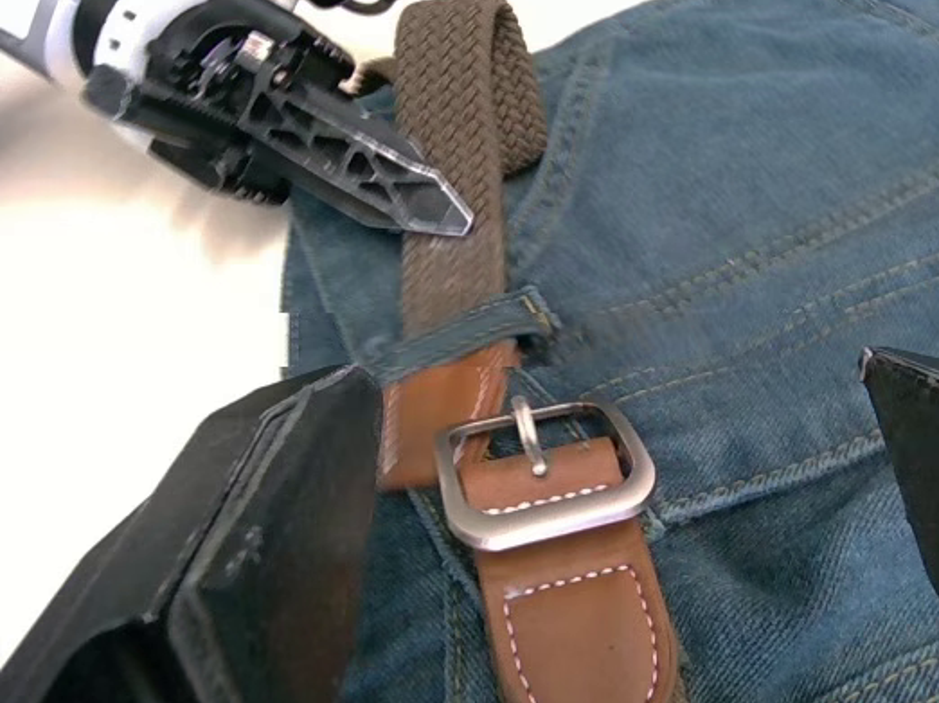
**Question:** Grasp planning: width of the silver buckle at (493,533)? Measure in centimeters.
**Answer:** around 4.0 centimeters

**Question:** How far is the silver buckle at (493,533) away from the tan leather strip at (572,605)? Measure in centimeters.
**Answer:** around 1.9 centimeters

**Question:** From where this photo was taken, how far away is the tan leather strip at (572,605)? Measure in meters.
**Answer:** around 0.123 meters

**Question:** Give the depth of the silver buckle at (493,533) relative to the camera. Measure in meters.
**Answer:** around 0.127 meters

